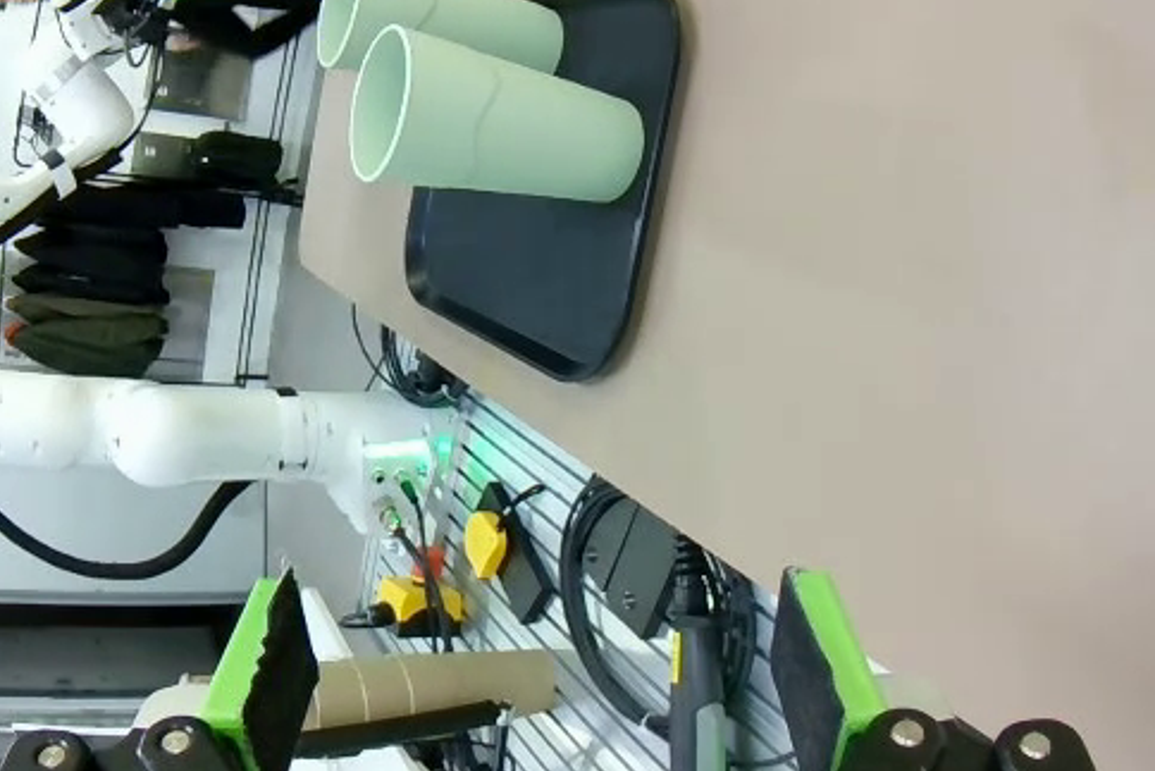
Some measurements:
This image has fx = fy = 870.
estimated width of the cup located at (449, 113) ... 7 cm.
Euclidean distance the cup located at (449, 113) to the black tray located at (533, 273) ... 20 cm.
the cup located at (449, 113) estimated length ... 17 cm.
